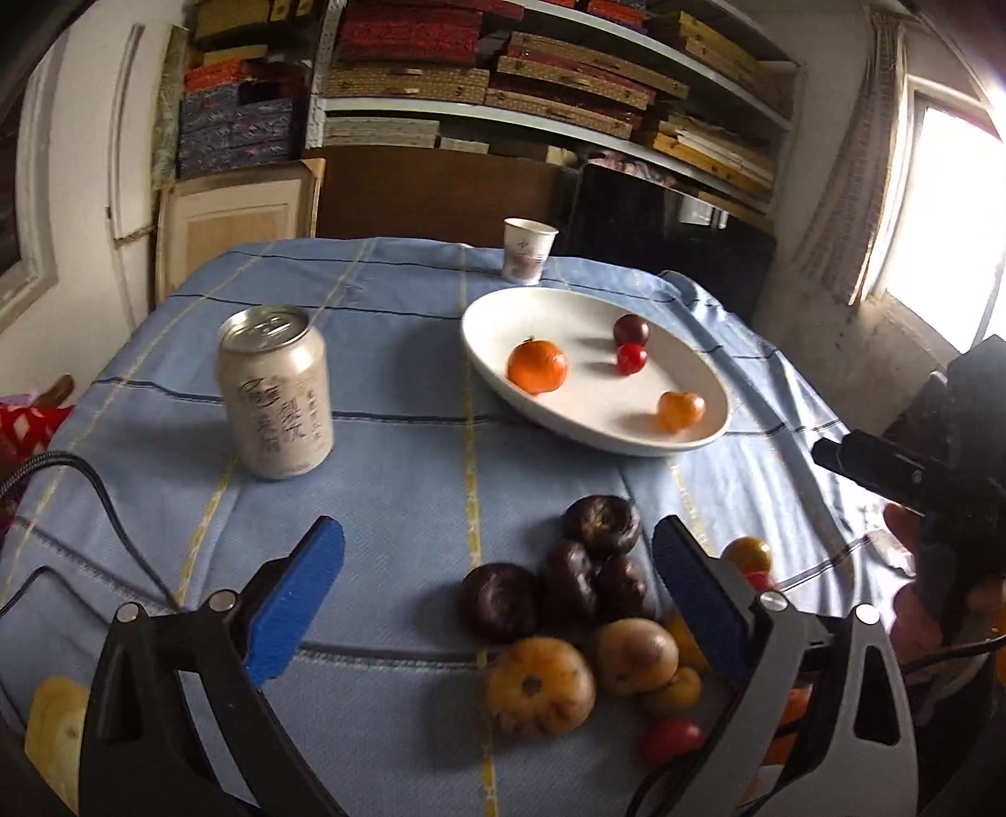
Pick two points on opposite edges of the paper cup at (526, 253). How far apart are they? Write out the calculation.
Actual span ≈ 6.3 cm
Edges: (503, 246), (547, 259)
Span in pixels = √((547 - 503)² + (259 - 246)²) = 46 px
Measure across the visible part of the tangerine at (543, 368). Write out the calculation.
Actual span ≈ 4.7 cm
Edges: (507, 363), (568, 372)
Span in pixels = √((568 - 507)² + (372 - 363)²) = 62 px
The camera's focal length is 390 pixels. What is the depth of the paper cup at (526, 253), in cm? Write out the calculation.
Depth = focal length × actual span / span in pixels = 390 × 6.3 / 46 = 53.4 cm
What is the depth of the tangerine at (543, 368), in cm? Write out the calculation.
Depth = focal length × actual span / span in pixels = 390 × 4.7 / 62 = 29.6 cm
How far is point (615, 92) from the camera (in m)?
0.94
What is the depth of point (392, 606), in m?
0.17
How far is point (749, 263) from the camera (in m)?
1.30
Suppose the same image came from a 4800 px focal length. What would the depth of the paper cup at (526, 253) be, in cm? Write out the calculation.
Depth = focal length × actual span / span in pixels = 4800 × 6.3 / 46 = 657.4 cm
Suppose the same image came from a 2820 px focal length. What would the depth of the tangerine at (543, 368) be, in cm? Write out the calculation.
Depth = focal length × actual span / span in pixels = 2820 × 4.7 / 62 = 213.8 cm
